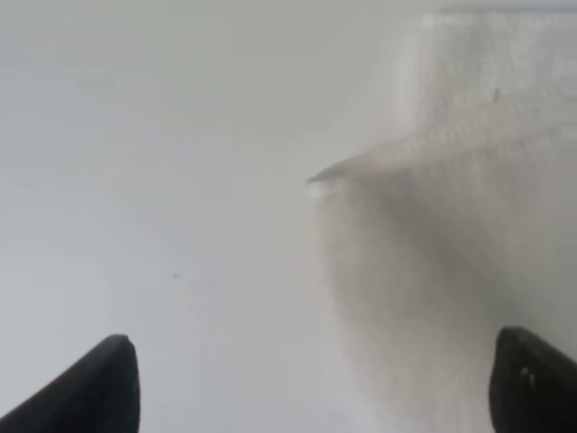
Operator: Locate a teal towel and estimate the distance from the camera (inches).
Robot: There isn't a teal towel in this view.
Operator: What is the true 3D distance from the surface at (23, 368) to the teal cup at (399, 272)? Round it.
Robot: I can't spot any teal cup.
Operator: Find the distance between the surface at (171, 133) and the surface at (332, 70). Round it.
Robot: roughly 3 in
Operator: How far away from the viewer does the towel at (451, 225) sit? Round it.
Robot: Somewhere near 8 in.
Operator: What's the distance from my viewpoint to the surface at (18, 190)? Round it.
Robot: About 9 in.
